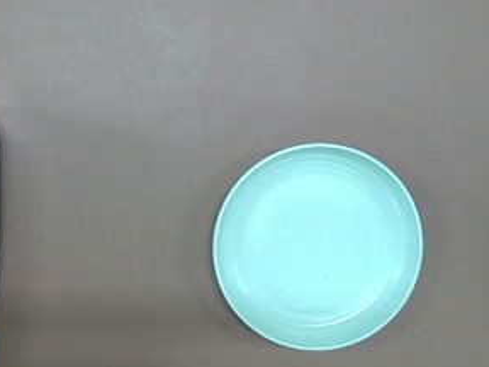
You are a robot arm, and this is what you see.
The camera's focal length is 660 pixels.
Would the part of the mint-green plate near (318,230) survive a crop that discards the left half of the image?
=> yes
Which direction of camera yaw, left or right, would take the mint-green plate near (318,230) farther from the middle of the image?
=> left
